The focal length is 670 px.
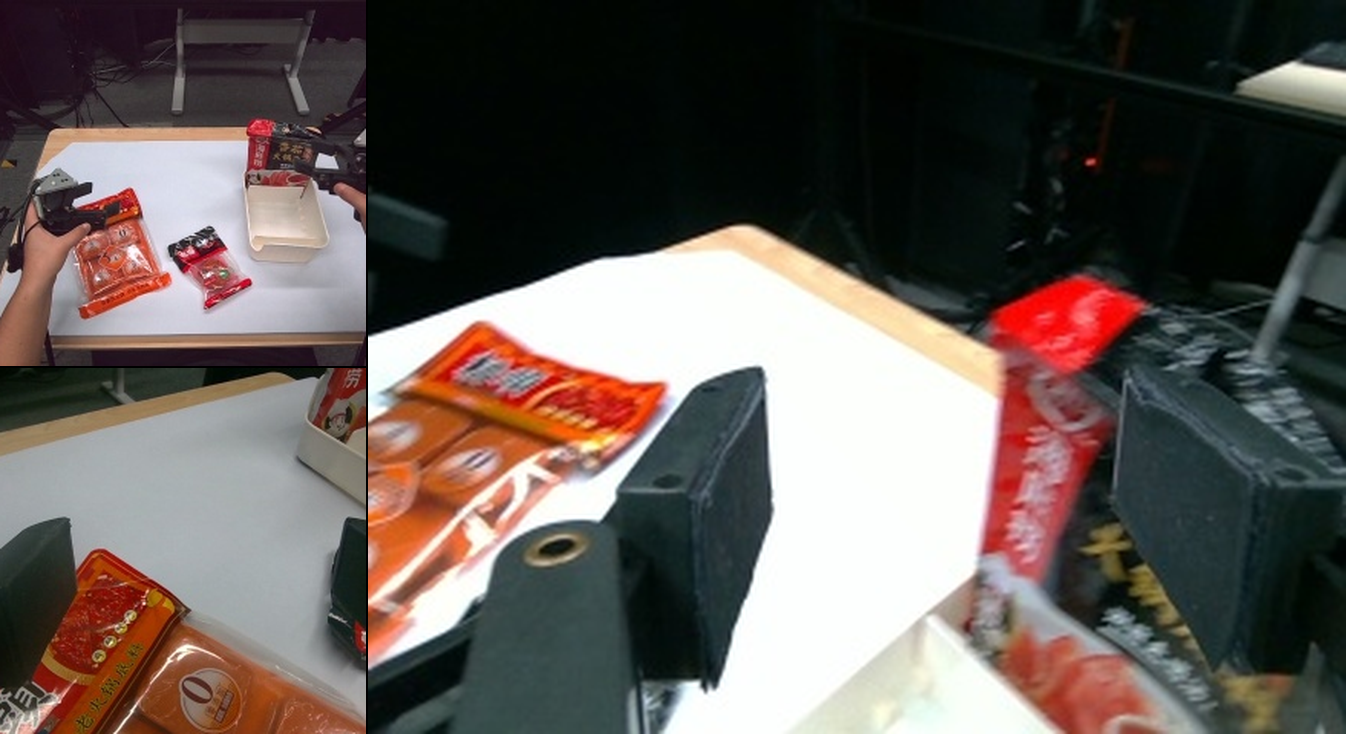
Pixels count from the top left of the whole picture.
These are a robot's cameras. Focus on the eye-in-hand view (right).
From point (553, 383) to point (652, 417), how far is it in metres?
0.09

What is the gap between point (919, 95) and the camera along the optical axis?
1.56 meters

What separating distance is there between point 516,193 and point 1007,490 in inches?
47.39

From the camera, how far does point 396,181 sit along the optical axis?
105.8cm

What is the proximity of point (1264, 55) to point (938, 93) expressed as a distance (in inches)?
27.89

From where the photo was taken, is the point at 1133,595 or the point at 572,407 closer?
the point at 1133,595

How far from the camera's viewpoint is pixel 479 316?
57.9 cm

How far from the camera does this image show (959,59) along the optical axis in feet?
4.02

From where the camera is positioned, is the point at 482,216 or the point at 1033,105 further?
the point at 1033,105

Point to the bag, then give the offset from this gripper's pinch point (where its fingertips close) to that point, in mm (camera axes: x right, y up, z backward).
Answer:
(1042, 445), offset (55, -22, -132)

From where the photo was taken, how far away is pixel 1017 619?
26.8 cm

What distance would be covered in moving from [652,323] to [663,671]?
0.53m

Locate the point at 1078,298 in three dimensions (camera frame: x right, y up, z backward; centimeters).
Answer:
(7.6, 2.3, -22.3)

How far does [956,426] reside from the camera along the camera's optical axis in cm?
47.5

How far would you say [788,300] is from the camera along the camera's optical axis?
615mm

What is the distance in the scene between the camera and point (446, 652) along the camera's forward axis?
6.2 centimetres

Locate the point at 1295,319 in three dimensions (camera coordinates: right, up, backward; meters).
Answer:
(1.255, 0.136, -1.833)

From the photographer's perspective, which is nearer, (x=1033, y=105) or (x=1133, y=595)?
(x=1133, y=595)
